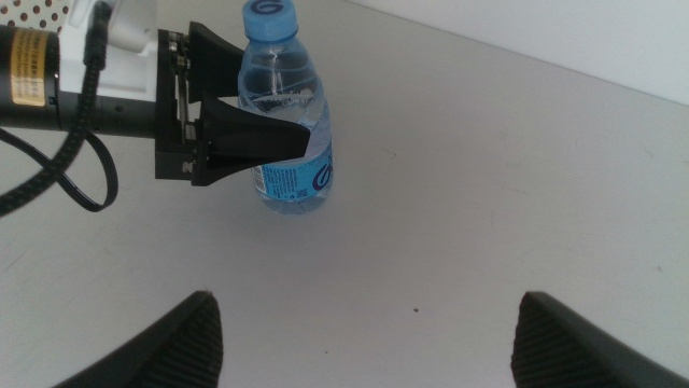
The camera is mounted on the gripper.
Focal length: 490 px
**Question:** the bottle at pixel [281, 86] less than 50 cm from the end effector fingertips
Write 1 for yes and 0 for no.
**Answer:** 1

